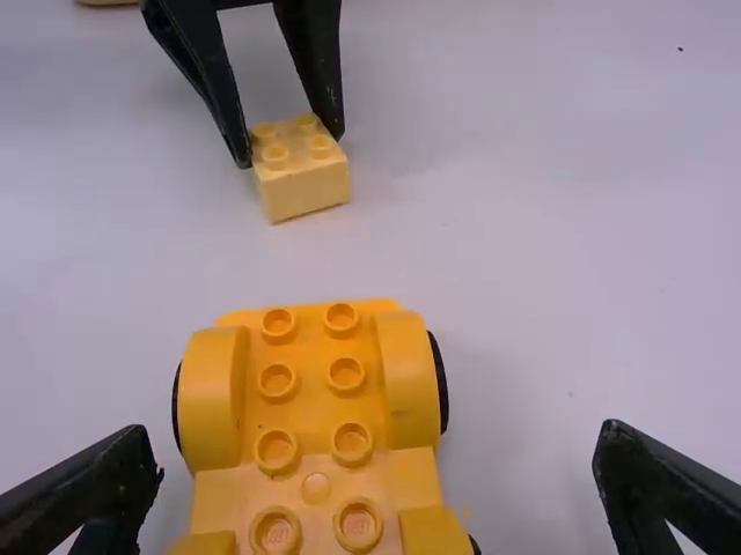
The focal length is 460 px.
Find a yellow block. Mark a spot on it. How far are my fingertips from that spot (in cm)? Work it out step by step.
Where the fingertips would meet: pixel (375, 449), depth: about 9.5 cm
Yellow block: pixel (299, 164), depth: about 16.1 cm
Forward = object depth - fingertip depth = 16.1 - 9.5 = 6.6 cm
Right of the fingertips: about -2.6 cm
Down from the fingertips: about -7.7 cm
Distance = sqrt(forward^2 + right^2 + down^2) = sqrt(6.6^2 + (-2.6)^2 + (-7.7)^2) = 10.5 cm
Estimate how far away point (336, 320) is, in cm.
11.9
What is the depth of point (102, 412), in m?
0.125
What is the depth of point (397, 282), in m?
0.154
